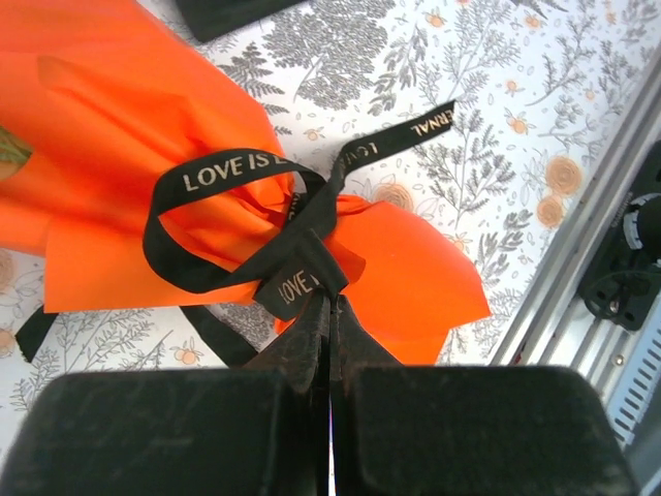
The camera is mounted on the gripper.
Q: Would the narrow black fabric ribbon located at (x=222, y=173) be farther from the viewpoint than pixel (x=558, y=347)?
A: No
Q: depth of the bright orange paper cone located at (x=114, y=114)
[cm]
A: 25.0
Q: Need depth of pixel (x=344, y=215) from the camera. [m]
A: 0.278
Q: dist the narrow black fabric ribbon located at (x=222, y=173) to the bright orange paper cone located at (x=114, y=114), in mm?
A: 77
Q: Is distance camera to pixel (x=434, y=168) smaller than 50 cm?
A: Yes
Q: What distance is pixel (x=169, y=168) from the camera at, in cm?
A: 25.4
